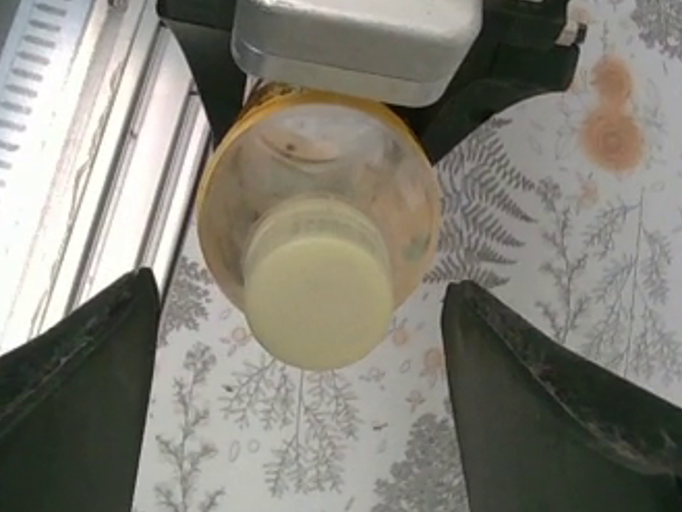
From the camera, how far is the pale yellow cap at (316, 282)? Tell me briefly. Roughly 15.7 cm from the viewpoint.
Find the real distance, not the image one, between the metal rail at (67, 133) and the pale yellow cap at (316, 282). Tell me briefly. Close to 35.4 cm.
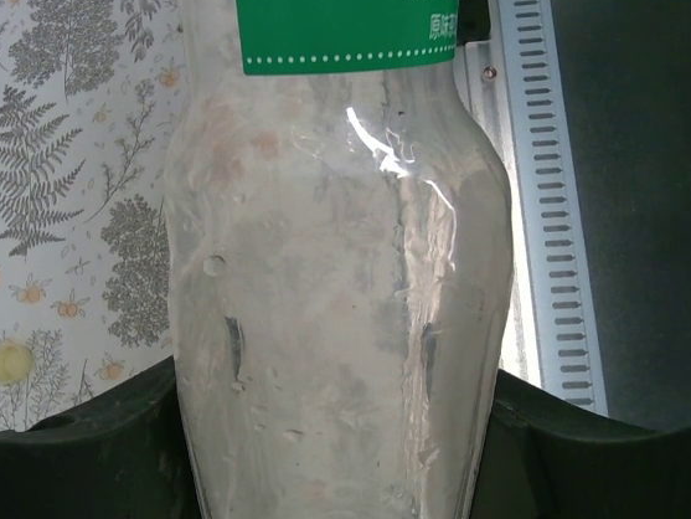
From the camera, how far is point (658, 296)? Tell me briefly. Roughly 34.1 cm from the viewpoint.
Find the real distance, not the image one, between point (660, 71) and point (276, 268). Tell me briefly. Close to 42.3 cm.
